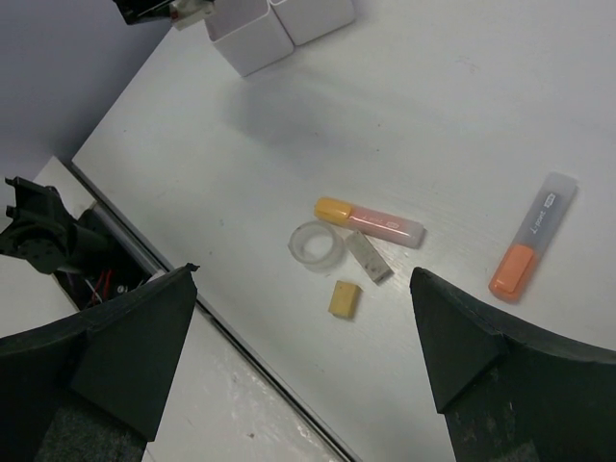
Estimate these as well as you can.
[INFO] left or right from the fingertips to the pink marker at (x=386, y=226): right
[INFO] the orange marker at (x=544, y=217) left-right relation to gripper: right
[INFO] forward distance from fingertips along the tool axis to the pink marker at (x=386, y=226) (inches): 6.2
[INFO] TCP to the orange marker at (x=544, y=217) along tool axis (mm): 126
